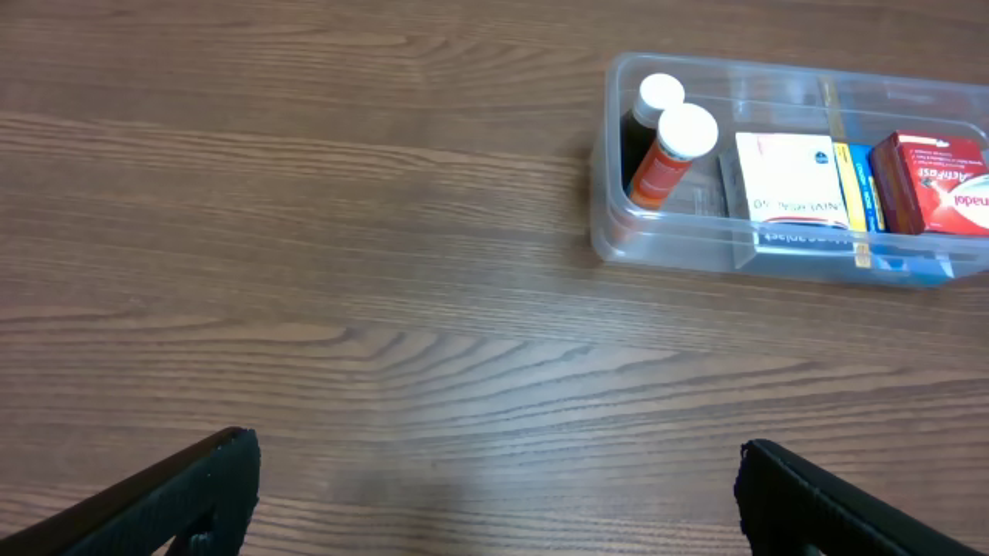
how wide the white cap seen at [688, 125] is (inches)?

~1.3 inches.

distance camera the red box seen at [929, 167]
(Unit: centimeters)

~37.3 centimeters.

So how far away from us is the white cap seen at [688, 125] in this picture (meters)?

~0.286 meters.

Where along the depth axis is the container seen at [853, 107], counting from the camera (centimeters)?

~38.2 centimeters.

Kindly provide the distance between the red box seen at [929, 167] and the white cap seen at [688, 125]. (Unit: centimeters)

~23.3 centimeters.

